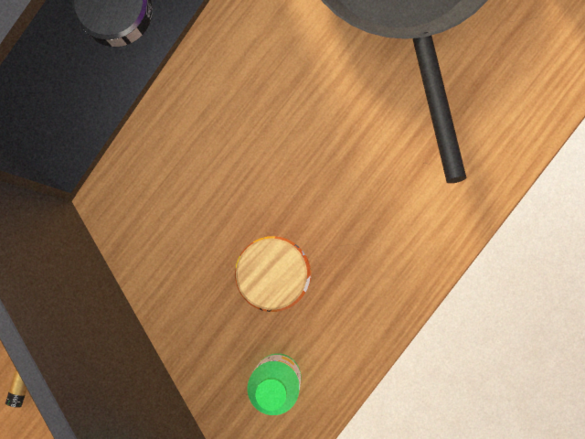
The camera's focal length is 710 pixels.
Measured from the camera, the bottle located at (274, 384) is 69.7 centimetres away.
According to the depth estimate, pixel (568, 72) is 82.9 centimetres from the camera.
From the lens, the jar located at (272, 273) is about 69.2 centimetres away.
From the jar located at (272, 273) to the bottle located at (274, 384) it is 10.8 centimetres.
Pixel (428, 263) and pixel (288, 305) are 19.8 centimetres apart.
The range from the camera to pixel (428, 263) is 81.9 centimetres.
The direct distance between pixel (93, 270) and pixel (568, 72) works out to 58.2 centimetres.
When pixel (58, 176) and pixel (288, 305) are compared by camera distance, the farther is pixel (58, 176).
